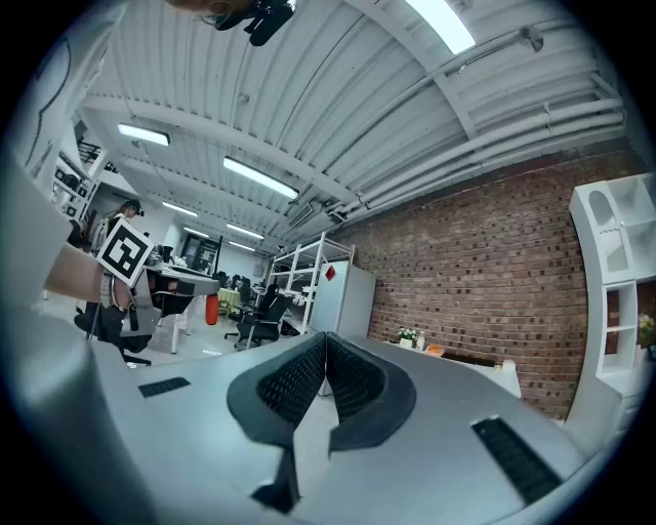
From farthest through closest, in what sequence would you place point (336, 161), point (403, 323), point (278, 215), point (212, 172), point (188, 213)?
point (188, 213)
point (278, 215)
point (212, 172)
point (336, 161)
point (403, 323)

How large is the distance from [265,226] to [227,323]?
2985 millimetres

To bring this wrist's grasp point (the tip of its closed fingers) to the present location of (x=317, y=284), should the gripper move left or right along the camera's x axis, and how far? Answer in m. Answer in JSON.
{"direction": "left", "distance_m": 0.158}

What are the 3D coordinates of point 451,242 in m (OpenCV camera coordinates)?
(1.223, -0.172, 1.316)

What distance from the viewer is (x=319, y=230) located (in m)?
3.518

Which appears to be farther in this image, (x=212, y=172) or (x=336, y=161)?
(x=212, y=172)

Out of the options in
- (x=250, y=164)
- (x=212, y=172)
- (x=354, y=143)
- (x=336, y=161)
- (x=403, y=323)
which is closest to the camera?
(x=403, y=323)

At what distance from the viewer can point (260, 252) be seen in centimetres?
509.0

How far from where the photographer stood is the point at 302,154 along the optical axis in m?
1.935

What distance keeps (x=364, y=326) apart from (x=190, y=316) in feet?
11.228

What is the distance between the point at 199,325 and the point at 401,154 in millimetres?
4222

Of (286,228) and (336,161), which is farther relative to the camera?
(286,228)

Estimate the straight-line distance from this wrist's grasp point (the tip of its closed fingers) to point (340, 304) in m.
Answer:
1.516

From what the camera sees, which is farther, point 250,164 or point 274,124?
point 250,164

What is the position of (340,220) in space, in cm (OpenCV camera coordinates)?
(21.9, -73.1, 287.3)

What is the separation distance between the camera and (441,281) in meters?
1.317

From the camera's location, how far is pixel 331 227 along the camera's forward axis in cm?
317.1

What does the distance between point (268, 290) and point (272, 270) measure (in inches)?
83.74

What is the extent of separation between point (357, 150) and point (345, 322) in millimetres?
2082

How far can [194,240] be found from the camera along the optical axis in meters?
4.447

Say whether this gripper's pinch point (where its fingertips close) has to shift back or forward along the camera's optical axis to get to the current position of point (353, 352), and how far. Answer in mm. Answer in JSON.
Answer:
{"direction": "back", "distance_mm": 24}

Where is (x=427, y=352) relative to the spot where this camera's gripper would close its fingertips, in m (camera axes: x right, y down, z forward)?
(0.875, 0.762, 1.007)

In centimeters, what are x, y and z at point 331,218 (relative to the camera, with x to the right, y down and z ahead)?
(4.5, -77.5, 289.2)

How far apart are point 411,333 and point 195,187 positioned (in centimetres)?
487.0

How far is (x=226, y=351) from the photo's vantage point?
1.790 metres

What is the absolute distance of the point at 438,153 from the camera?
1.427 metres

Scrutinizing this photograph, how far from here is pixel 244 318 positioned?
6.699 ft
